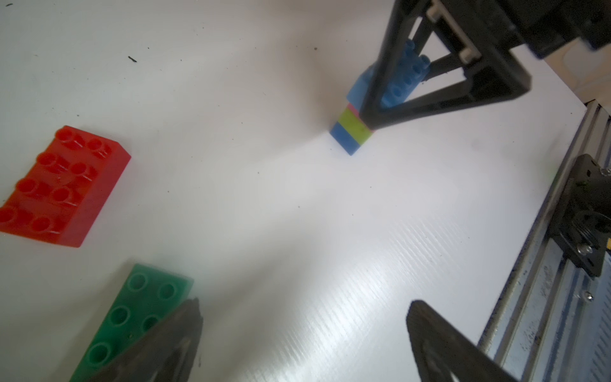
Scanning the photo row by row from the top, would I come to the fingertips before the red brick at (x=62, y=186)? no
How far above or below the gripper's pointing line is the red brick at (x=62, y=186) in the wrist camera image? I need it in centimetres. up: 3.6
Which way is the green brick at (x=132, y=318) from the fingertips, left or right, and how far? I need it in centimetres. left: 9.1
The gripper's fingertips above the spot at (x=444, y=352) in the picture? yes
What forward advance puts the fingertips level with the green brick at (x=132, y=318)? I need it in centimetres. 1.0
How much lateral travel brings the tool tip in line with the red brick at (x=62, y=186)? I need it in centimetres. left: 13.8
